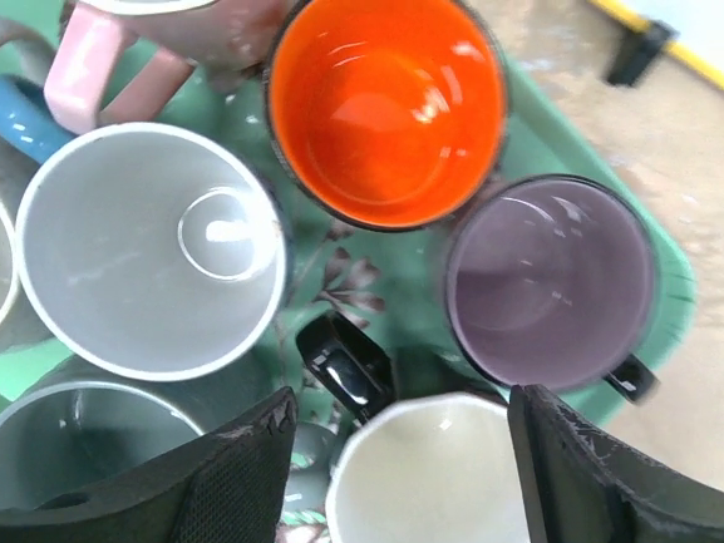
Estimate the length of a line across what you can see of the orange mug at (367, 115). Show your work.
True size ≈ 8.5 cm
Edges: (266, 115), (507, 115)
Size in pixels = 507 - 266 = 241 px
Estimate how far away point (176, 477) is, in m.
0.086
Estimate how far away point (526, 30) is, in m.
0.277
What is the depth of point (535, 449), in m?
0.136
